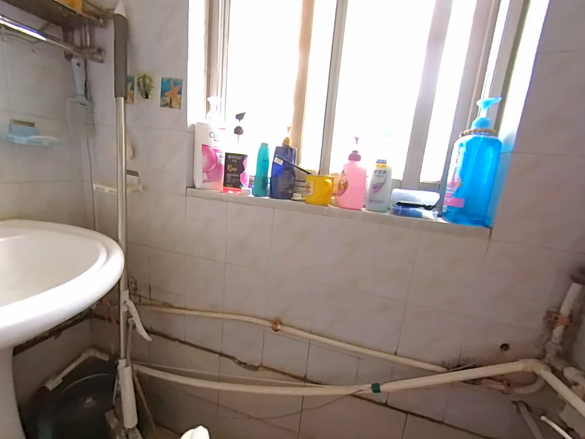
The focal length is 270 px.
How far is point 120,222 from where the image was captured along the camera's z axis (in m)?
0.800

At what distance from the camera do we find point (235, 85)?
861 millimetres

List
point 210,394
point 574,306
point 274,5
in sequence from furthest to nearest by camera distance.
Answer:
point 210,394
point 274,5
point 574,306

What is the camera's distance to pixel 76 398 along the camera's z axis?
35.81 inches

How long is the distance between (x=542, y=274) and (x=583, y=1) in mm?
559

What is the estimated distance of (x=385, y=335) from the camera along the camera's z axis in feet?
2.461

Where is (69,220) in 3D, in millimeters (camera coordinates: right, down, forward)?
(-780, 4, 927)

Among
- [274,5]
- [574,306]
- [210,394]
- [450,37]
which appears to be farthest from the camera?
[210,394]

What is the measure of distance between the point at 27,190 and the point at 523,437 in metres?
1.548

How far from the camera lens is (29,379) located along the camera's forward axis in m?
0.901

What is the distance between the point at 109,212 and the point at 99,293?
0.496 m

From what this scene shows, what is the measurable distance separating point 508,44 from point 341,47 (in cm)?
39.8

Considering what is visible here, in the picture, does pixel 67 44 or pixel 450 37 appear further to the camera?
pixel 67 44

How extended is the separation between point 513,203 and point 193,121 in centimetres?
89.7

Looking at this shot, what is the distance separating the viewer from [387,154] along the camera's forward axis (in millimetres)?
778

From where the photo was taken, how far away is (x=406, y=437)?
2.531 feet

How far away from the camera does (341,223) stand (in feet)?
2.396

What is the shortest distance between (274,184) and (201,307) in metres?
0.488

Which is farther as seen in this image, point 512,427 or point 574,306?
point 512,427

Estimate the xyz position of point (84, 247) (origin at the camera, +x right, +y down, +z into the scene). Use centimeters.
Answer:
(-59.2, 7.8, 75.5)

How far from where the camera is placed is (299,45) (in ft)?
2.588

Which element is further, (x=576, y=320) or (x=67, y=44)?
(x=67, y=44)

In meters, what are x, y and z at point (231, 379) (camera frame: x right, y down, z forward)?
(-0.210, 0.547, 0.909)
